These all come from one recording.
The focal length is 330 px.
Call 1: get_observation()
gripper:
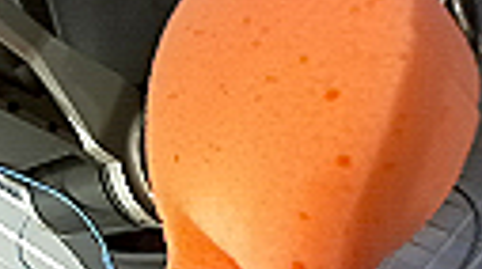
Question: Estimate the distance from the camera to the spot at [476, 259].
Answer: 23.9 inches

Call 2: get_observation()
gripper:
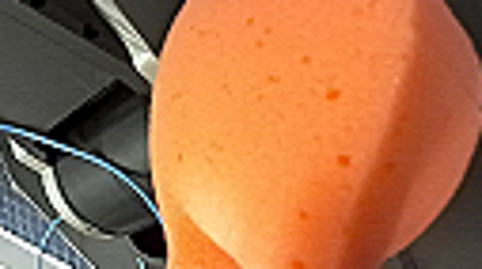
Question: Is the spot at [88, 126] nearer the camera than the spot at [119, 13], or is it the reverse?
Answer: the spot at [119, 13]

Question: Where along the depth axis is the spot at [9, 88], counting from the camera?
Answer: 8.2 inches

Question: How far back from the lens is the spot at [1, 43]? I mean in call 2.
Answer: 7.4 inches

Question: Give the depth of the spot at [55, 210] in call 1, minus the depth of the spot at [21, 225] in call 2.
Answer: -30.3 inches

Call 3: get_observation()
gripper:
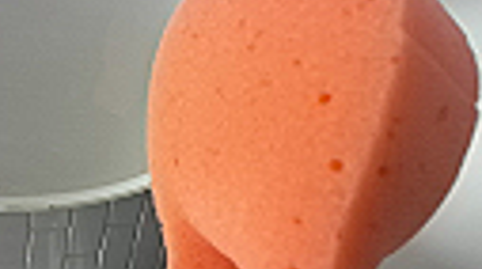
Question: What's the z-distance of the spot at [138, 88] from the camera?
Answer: 15.1 inches

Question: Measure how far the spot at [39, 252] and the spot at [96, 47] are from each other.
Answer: 21.6 inches

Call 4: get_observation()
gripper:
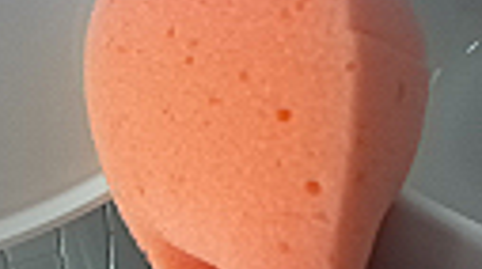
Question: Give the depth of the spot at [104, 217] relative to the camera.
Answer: 21.7 inches

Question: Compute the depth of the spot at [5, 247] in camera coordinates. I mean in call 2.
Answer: 42.4 inches

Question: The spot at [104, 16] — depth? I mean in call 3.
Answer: 14.1 inches

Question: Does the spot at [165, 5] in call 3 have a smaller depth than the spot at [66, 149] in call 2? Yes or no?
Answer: no

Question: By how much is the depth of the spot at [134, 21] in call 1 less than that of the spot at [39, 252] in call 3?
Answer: 12.4 inches

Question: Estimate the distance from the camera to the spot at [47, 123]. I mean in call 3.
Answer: 14.3 inches

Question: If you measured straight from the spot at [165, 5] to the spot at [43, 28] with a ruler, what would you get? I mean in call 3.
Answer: 5.2 inches

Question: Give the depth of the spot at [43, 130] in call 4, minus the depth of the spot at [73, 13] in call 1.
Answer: -8.2 inches

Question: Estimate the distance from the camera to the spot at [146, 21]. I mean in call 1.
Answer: 14.4 inches

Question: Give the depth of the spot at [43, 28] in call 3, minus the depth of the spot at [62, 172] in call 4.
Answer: 5.7 inches

